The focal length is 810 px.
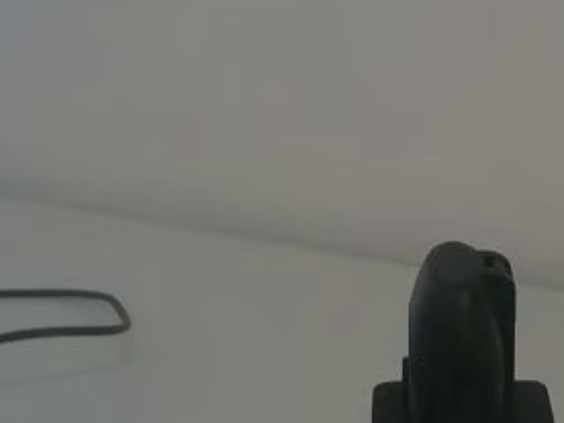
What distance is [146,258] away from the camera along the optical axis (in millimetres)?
640

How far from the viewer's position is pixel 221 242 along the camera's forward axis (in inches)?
26.27

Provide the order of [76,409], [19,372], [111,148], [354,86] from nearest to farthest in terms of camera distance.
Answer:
[76,409], [19,372], [354,86], [111,148]

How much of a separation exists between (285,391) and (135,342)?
11.3 centimetres

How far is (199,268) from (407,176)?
172 mm

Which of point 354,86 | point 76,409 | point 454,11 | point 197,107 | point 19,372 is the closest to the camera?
point 76,409

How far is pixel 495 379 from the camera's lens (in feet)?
0.494

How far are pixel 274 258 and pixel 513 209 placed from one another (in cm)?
18.8

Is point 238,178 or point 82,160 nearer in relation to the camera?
point 238,178

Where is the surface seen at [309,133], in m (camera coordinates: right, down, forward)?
(0.023, -0.061, 0.640)

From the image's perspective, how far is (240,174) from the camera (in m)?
0.687

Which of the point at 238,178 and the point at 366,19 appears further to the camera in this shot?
the point at 238,178

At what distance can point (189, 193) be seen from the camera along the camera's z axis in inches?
28.37

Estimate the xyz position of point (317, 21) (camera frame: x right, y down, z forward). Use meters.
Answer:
(0.027, -0.139, 0.598)

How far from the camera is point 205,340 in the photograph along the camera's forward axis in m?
0.521

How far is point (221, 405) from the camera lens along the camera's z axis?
451 millimetres

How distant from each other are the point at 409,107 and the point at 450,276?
0.453 metres

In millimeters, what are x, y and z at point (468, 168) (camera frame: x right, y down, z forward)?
(139, -32, 587)

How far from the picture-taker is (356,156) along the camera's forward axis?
0.628m

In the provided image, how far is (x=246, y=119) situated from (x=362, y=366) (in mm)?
259

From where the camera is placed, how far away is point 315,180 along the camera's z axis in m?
0.654

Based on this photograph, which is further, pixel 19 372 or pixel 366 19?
pixel 366 19

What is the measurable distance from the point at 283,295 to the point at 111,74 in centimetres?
26.2
